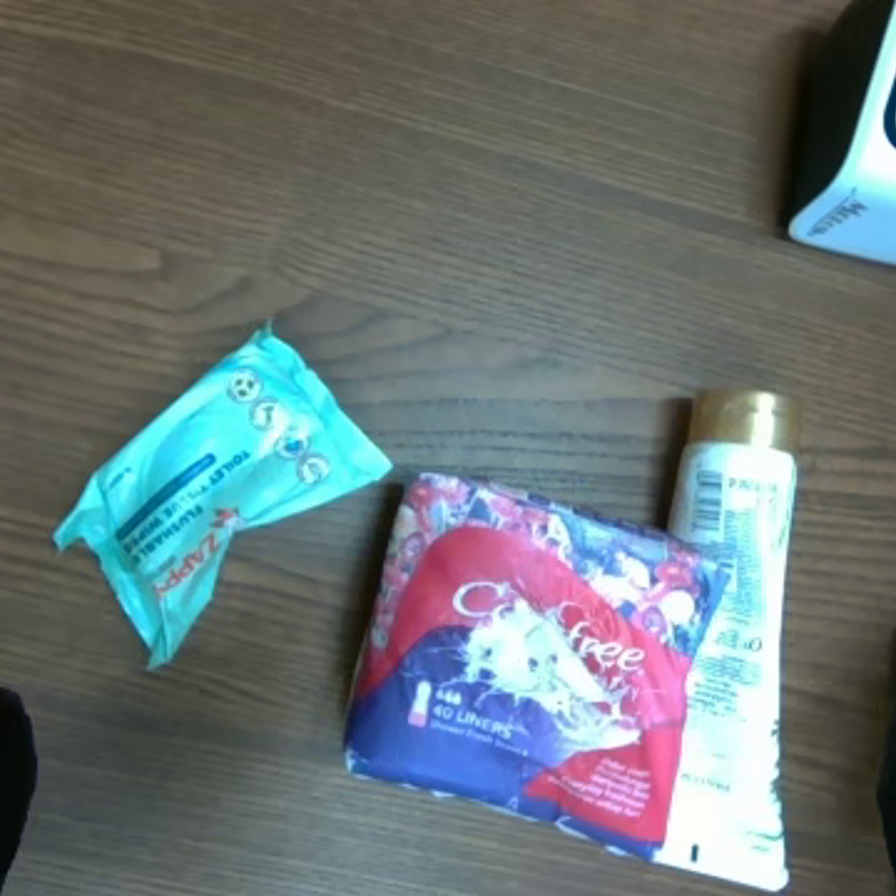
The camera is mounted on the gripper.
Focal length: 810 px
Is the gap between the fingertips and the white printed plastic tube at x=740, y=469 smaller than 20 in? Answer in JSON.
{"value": true}
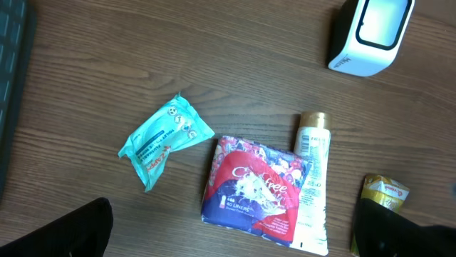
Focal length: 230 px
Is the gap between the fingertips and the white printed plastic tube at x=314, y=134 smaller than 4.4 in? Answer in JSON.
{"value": false}
